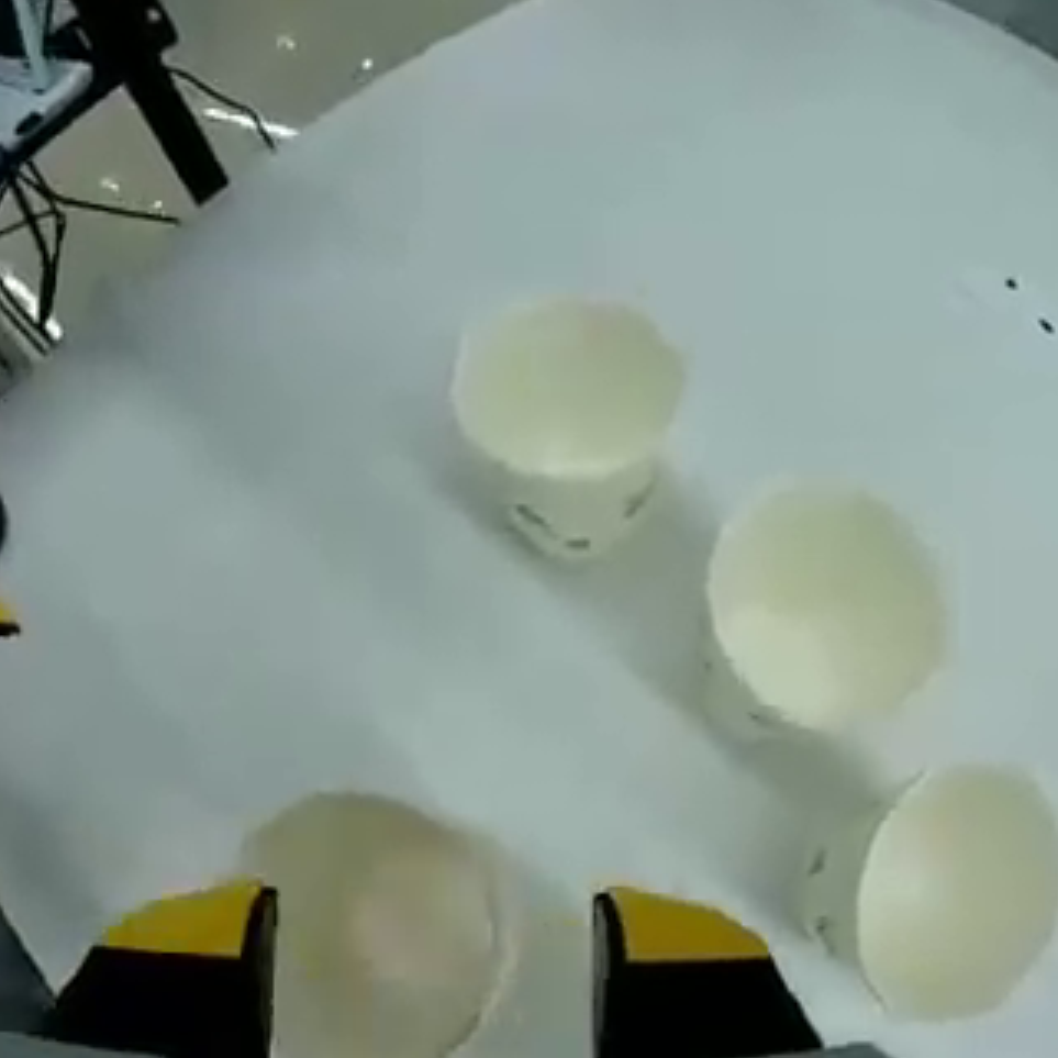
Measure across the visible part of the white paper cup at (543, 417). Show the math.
Real size ≈ 6.7 cm
Opposite edges: (452, 392), (661, 451)
Size in the image = √((661 − 452)² + (451 − 392)²) = 217 px
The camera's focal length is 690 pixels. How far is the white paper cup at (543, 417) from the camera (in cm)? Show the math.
Distance from the camera = focal length × real size ÷ size in the image = 690 × 6.7 ÷ 217 = 21.3 cm
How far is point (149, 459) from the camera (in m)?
0.335
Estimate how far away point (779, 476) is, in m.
0.261
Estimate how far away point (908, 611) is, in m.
0.155
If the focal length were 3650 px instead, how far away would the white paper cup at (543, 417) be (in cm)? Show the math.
Distance from the camera = focal length × real size ÷ size in the image = 3650 × 6.7 ÷ 217 = 112.7 cm
